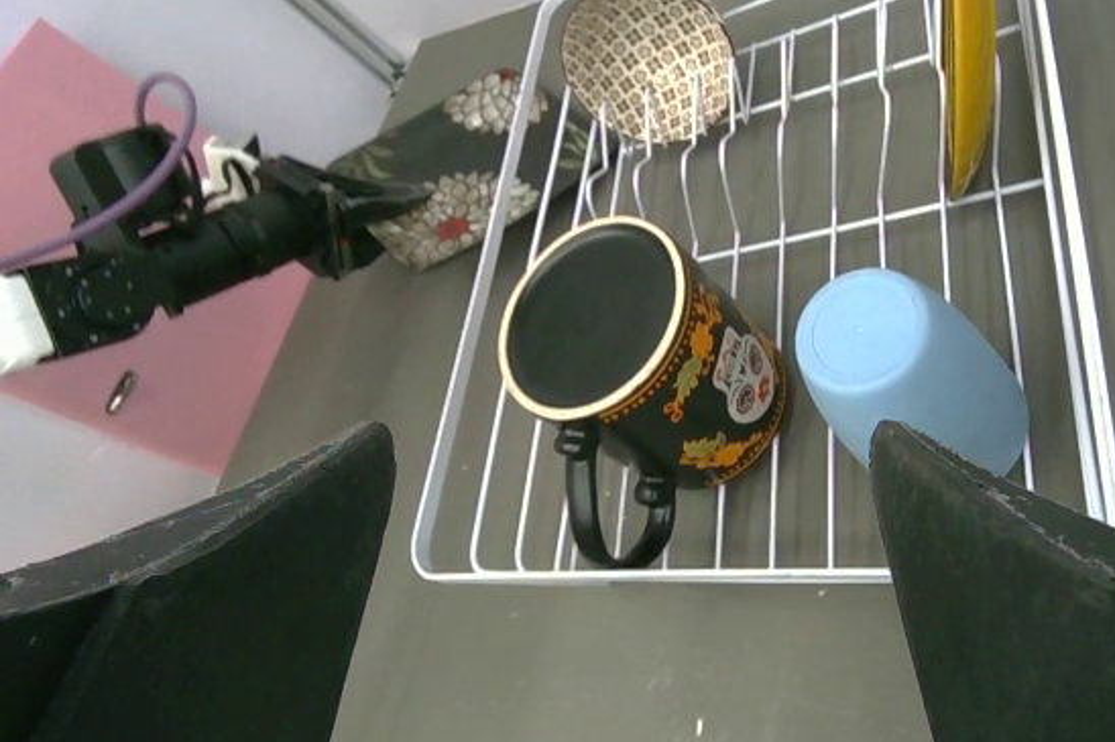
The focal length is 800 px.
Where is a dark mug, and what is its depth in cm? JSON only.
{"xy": [625, 348], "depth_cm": 34.1}
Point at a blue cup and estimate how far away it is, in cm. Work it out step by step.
Position in the image: (888, 352)
Endpoints: (846, 447), (970, 324)
Apparent size = √((970 − 846)² + (447 − 324)²) = 175 px
True size ≈ 6.7 cm
Distance from the camera = focal length × true size ÷ apparent size = 800 × 6.7 ÷ 175 = 30.6 cm
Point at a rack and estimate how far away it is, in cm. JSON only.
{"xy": [816, 186], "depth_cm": 49.4}
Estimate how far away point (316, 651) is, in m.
0.113
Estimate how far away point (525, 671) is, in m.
0.457
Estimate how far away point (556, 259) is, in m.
0.390
